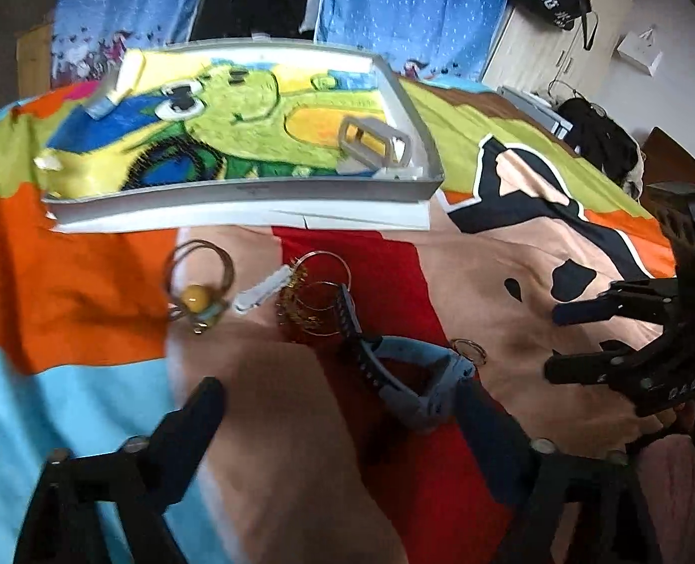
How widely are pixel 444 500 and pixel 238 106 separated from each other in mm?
372

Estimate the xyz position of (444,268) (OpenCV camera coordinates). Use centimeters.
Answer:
(8.3, -1.2, 25.5)

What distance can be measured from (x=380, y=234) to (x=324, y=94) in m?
0.190

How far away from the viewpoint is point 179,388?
0.130 m

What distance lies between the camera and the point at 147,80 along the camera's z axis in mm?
252

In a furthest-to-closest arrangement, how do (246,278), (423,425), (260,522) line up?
(246,278) > (423,425) > (260,522)

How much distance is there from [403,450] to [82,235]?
271 millimetres

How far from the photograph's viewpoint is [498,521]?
0.124m

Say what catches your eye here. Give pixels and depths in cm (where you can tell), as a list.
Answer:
- grey-blue watch [405, 374]
- white clip [263, 289]: 21.3 cm
- shallow white box [245, 199]: 22.3 cm
- yellow bead [195, 299]: 17.4 cm

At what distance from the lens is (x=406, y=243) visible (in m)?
0.251

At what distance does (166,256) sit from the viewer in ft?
0.654

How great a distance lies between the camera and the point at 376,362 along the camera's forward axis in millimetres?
159

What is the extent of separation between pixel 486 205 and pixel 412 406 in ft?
0.941

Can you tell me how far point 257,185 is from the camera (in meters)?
0.209

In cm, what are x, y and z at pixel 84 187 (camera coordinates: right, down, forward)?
(-22.9, -8.7, 18.7)

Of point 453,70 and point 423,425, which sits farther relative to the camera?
point 453,70

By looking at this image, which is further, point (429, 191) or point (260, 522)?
point (429, 191)

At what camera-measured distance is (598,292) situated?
12.31 inches
